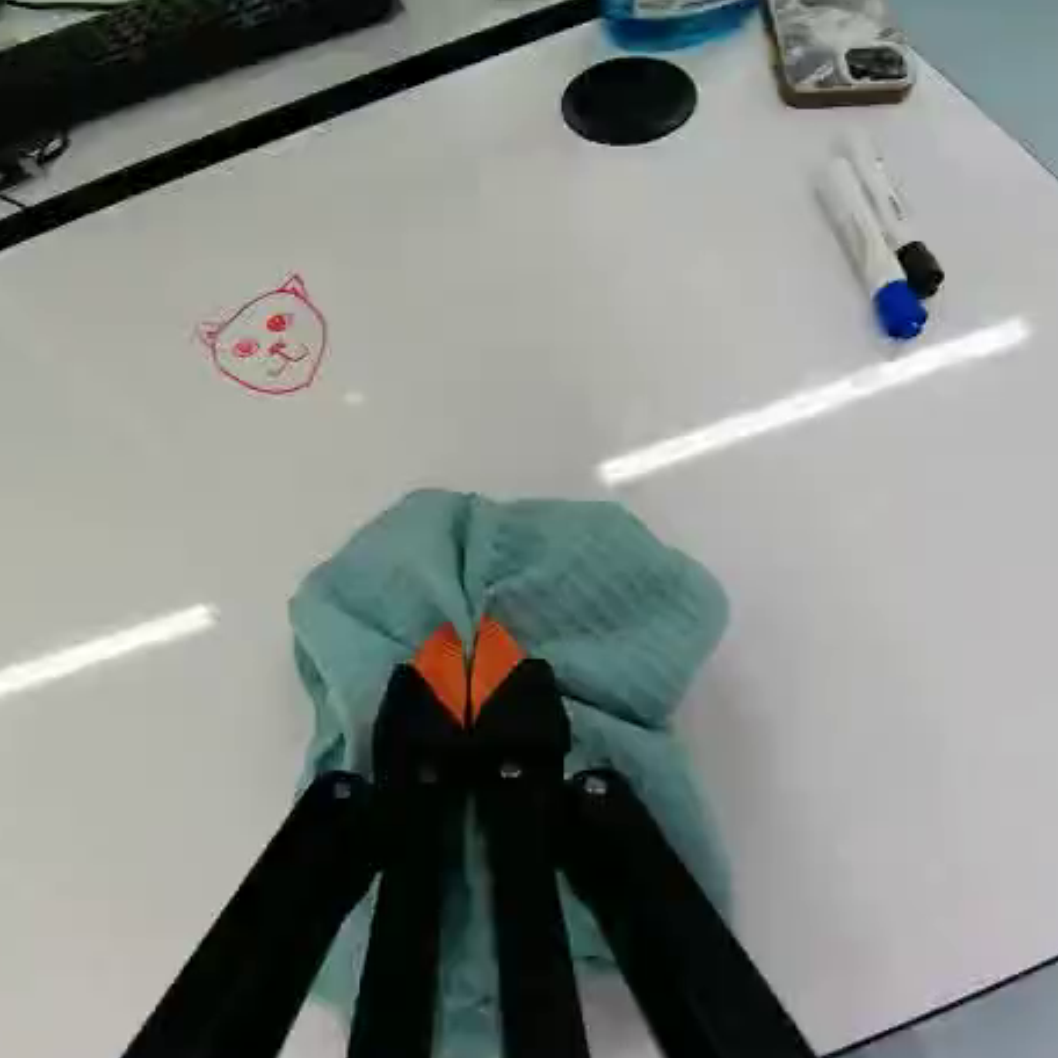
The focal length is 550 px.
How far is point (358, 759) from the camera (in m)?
0.172
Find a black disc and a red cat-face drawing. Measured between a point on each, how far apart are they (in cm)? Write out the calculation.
Black disc: pixel (629, 103), depth ≈ 37.4 cm
Red cat-face drawing: pixel (265, 339), depth ≈ 35.0 cm
Offset across the image ≈ 29.5 cm
Depth offset = 37.4 − 35.0 = 2.4 cm
Straight-line distance = √(offset across the image² + depth offset²) = √(29.5² + 2.4²) = 29.6 cm
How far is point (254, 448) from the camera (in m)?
0.323
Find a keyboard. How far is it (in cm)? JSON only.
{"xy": [133, 68], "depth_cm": 42.2}
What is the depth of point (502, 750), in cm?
13.3
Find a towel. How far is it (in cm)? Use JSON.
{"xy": [595, 595], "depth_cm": 19.0}
